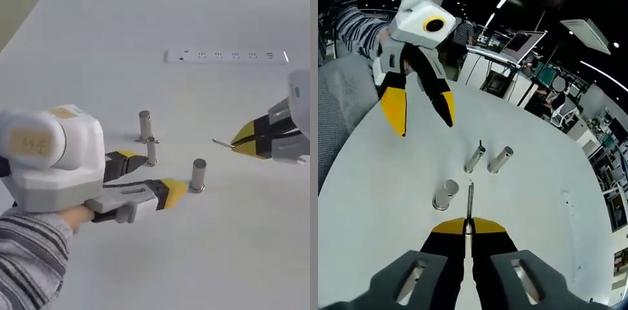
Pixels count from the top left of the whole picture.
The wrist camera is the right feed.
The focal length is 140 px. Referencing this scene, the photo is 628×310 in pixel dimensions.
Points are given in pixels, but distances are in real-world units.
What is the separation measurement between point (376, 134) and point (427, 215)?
0.194m

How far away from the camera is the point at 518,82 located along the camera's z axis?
1.768 meters

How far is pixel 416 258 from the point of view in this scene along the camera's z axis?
0.156 ft

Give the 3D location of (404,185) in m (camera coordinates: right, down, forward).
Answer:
(-0.109, 0.049, 0.195)

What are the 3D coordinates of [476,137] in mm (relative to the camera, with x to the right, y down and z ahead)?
(9, -44, 341)

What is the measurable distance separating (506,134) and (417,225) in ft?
1.131

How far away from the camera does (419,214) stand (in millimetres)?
178

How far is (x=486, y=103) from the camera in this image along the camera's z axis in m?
0.498

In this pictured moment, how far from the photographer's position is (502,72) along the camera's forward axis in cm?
173.2

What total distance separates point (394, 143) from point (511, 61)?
23.16 inches

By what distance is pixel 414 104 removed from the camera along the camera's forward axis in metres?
0.332

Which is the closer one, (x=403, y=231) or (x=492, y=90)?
(x=403, y=231)

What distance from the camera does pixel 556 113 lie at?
207.8cm

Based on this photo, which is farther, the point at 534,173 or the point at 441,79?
the point at 534,173

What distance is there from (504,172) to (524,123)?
31.5cm

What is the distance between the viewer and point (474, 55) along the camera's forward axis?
1.614 m

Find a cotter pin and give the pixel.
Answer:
(469, 197)

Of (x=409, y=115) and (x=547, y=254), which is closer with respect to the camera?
(x=547, y=254)
